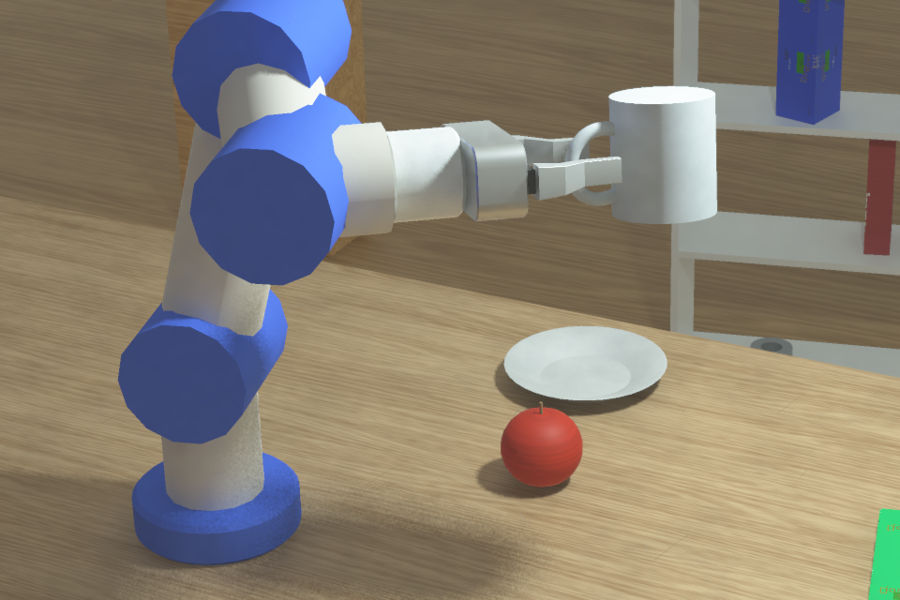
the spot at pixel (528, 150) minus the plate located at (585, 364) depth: -40 centimetres
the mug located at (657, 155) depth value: 167 centimetres
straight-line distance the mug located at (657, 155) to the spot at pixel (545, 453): 34 centimetres
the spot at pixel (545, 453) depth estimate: 191 centimetres
